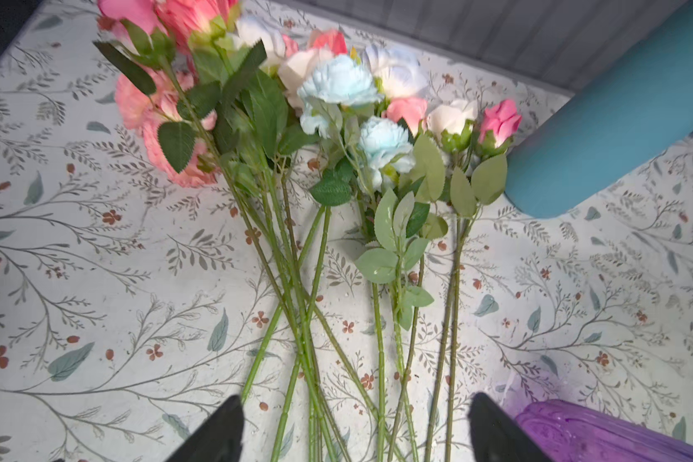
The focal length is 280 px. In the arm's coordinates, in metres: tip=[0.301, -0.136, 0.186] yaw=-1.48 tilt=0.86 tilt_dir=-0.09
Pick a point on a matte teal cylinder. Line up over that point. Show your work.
Matte teal cylinder: at (686, 71)
Going straight down, the gripper lands at: (317, 385)
Offset right in the image ~ 0.246 m
Offset up in the image ~ 0.198 m
Image right, in the arm's axes = (cos(yaw), sin(yaw)) = (cos(-1.48), sin(-1.48)) = (0.091, -0.996)
Image up, in the arm's axes = (-sin(yaw), cos(yaw)) = (0.996, 0.091)
Move = offset right * image right + offset up * image up = 0.246 * (0.091, -0.996) + 0.198 * (0.996, 0.091) = (0.220, -0.227) m
New position = tip + move = (0.301, -0.136) + (0.220, -0.227) = (0.521, -0.363) m
Distance to move = sqrt(0.220**2 + (-0.227)**2) = 0.316 m
Already lined up (within 0.02 m)? 0.316 >= 0.02, so no
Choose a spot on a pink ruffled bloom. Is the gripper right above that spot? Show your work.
Pink ruffled bloom: at (501, 118)
Going straight down, the gripper lands at: (317, 385)
Offset right in the image ~ 0.212 m
Offset up in the image ~ 0.279 m
Image right, in the arm's axes = (cos(yaw), sin(yaw)) = (cos(-1.48), sin(-1.48)) = (0.091, -0.996)
Image up, in the arm's axes = (-sin(yaw), cos(yaw)) = (0.996, 0.091)
Move = offset right * image right + offset up * image up = 0.212 * (0.091, -0.996) + 0.279 * (0.996, 0.091) = (0.297, -0.186) m
New position = tip + move = (0.301, -0.136) + (0.297, -0.186) = (0.598, -0.322) m
Distance to move = sqrt(0.297**2 + (-0.186)**2) = 0.350 m
Lined up (within 0.02 m)? 0.350 >= 0.02, so no
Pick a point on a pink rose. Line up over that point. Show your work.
Pink rose: at (410, 108)
Going straight down, the gripper lands at: (317, 385)
Offset right in the image ~ 0.094 m
Offset up in the image ~ 0.277 m
Image right, in the arm's axes = (cos(yaw), sin(yaw)) = (cos(-1.48), sin(-1.48)) = (0.091, -0.996)
Image up, in the arm's axes = (-sin(yaw), cos(yaw)) = (0.996, 0.091)
Move = offset right * image right + offset up * image up = 0.094 * (0.091, -0.996) + 0.277 * (0.996, 0.091) = (0.284, -0.068) m
New position = tip + move = (0.301, -0.136) + (0.284, -0.068) = (0.585, -0.204) m
Distance to move = sqrt(0.284**2 + (-0.068)**2) = 0.292 m
Already lined up (within 0.02 m)? 0.292 >= 0.02, so no
